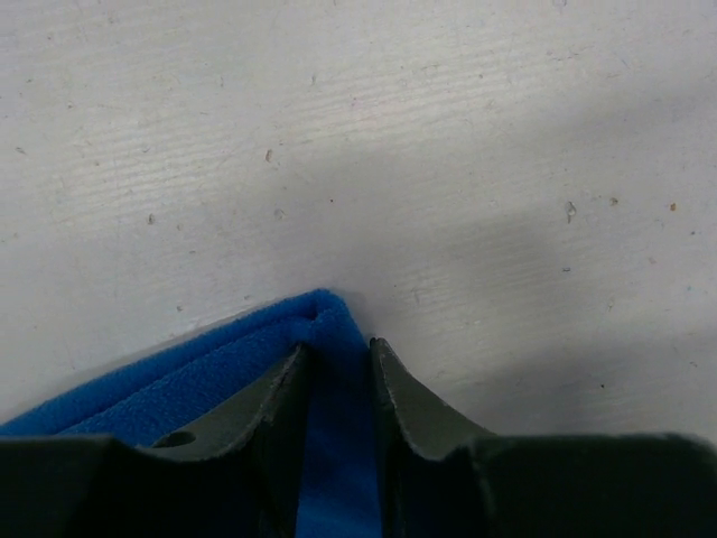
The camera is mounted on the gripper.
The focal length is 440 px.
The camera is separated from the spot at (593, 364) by 16.0 centimeters.
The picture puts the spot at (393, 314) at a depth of 15.2 centimeters.
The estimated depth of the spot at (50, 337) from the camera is 14.9 centimeters.
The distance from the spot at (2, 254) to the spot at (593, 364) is 20.8 centimeters.
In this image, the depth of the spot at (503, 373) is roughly 15.9 centimeters.
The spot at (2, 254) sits 14.2 centimeters from the camera.
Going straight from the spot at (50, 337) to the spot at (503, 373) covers 16.0 centimeters.
